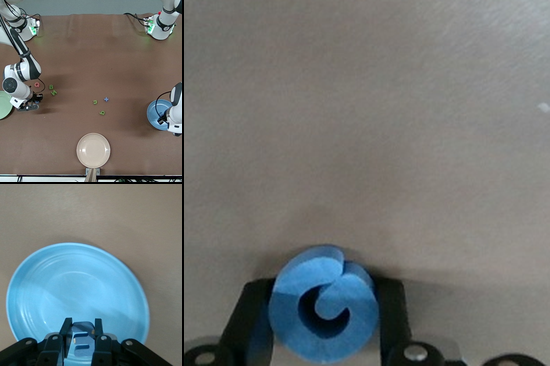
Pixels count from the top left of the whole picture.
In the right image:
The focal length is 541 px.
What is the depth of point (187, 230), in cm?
15.4
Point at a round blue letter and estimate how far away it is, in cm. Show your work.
Pixel: (321, 304)
Opposite edges: (280, 273), (367, 340)
Size in the image = √((367 − 280)² + (340 − 273)²) = 110 px
Real size ≈ 3.1 cm
Depth = focal length × real size / size in the image = 541 × 3.1 / 110 = 15.2 cm
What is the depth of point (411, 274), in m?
0.155
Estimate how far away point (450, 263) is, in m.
0.154
